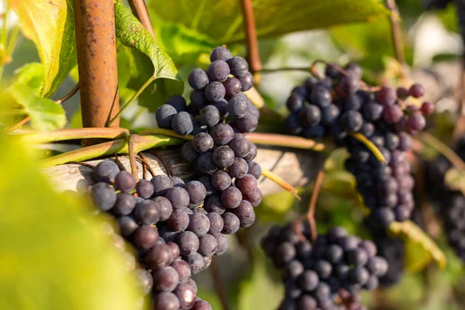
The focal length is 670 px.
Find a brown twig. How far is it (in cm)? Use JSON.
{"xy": [56, 101], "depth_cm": 44.9}
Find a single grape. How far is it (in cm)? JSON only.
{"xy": [104, 196], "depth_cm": 37.8}
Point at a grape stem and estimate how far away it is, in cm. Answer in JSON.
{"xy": [111, 149], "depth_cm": 43.5}
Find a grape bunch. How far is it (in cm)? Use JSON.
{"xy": [371, 122], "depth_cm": 57.4}
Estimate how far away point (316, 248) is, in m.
0.591
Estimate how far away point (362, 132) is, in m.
0.573
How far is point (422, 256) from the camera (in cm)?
74.9
